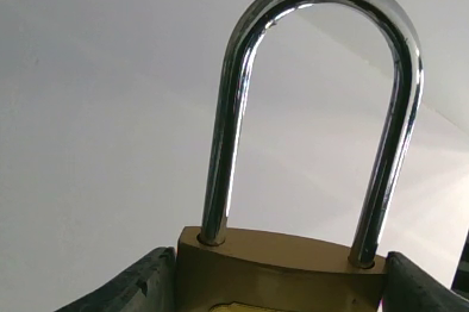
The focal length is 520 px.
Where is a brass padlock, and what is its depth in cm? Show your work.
Pixel: (279, 294)
Edge pixels: (209, 163), (389, 199)
Apparent size = sqrt((389 - 209)^2 + (199 - 163)^2) = 184 px
Actual size: about 4.7 cm
Distance = focal length * actual size / apparent size = 520 * 4.7 / 184 = 13.3 cm
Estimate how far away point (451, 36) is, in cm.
76.6
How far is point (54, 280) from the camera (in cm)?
77.2
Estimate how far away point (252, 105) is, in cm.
86.0
